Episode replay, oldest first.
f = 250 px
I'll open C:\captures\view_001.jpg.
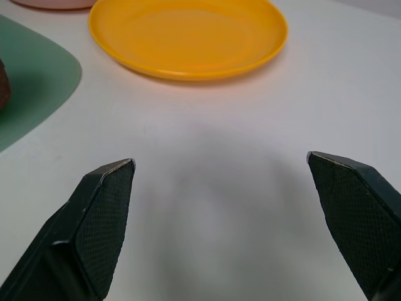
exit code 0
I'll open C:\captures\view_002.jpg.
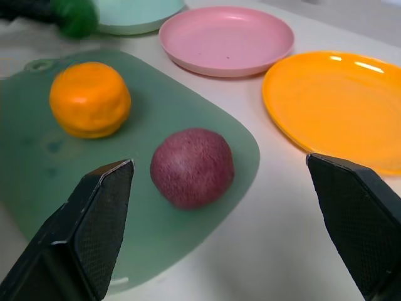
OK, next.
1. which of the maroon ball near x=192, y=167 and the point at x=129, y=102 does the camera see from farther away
It would be the point at x=129, y=102.
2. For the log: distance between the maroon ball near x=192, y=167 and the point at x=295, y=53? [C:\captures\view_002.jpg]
approx 12.1 inches
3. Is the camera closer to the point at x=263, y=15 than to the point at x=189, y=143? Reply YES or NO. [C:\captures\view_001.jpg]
NO
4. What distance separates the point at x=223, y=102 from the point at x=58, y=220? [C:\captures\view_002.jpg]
Roughly 10.2 inches in a straight line.
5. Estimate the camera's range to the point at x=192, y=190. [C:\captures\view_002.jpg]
6.6 inches, roughly.
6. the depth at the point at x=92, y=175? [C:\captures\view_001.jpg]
Somewhere near 3.0 inches.
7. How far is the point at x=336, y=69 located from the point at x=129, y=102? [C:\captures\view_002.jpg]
Just about 10.9 inches.
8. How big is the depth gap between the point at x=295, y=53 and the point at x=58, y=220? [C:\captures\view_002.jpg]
Depth difference is 12.5 inches.
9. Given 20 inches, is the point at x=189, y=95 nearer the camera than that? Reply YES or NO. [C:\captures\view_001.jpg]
YES
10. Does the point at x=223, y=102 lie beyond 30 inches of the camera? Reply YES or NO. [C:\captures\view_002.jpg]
NO
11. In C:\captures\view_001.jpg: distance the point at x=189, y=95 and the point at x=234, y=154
2.9 inches or so.
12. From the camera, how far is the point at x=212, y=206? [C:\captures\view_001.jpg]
Approximately 5.7 inches.
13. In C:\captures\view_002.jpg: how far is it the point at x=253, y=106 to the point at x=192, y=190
Roughly 6.5 inches in a straight line.
